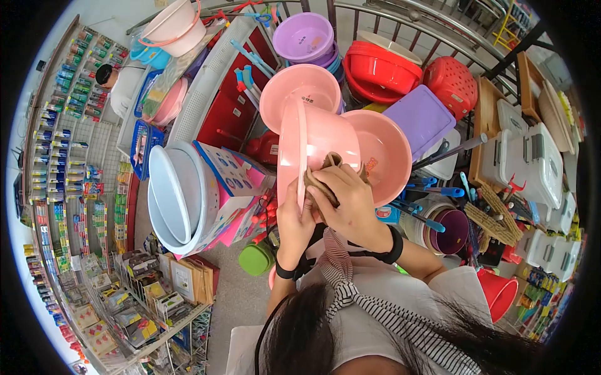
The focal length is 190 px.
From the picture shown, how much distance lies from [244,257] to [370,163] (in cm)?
103.4

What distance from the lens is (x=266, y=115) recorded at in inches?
29.92

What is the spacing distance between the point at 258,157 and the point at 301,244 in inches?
47.26

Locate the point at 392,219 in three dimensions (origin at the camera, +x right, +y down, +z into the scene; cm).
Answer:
(69.0, 25.2, 127.8)

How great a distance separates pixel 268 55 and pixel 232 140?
0.71m

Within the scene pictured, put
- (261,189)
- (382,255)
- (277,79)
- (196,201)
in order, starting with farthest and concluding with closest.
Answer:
(261,189)
(277,79)
(196,201)
(382,255)

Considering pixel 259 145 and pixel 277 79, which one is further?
pixel 259 145

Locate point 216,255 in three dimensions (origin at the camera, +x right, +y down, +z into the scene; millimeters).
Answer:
(-748, 641, 1543)

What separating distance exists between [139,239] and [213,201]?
2436 mm

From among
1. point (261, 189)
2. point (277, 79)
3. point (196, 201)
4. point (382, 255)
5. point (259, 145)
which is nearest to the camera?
point (382, 255)

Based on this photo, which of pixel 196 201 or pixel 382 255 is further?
pixel 196 201

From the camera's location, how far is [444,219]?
2.115 feet

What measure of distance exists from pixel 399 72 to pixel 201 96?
37.96 inches

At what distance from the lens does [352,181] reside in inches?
9.93

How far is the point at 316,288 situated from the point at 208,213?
422 millimetres

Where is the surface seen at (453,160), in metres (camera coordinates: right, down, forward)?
(0.879, -0.140, 0.826)

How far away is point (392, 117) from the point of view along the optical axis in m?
0.78

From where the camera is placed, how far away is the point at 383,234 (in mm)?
254

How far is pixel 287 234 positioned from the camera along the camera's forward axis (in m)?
0.30

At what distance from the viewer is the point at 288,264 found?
31.4 centimetres

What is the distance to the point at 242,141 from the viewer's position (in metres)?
1.35

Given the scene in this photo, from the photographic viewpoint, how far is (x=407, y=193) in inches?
46.83
